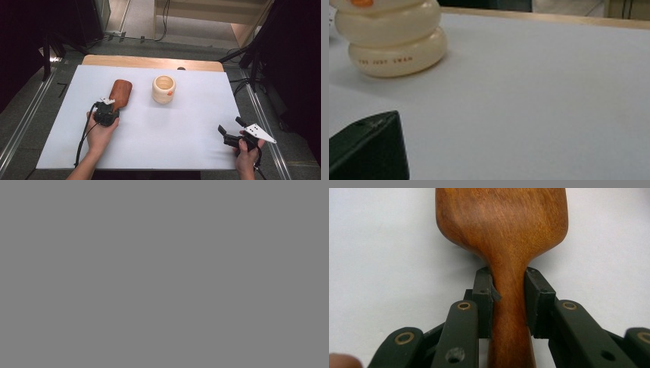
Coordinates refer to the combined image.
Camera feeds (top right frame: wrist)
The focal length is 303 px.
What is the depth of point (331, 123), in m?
0.25
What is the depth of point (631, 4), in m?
1.43
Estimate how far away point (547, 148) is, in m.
0.21
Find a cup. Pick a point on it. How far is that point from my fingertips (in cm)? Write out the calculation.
Where the fingertips would meet: pixel (556, 144), depth ≈ 11.2 cm
Cup: pixel (385, 18), depth ≈ 27.6 cm
Forward = object depth - fingertip depth = 27.6 - 11.2 = 16.4 cm
Right of the fingertips ≈ -14.4 cm
Down from the fingertips ≈ -10.5 cm
Straight-line distance = √(forward² + right² + down²) = √(16.4² + (-14.4)² + (-10.5)²) = 24.2 cm
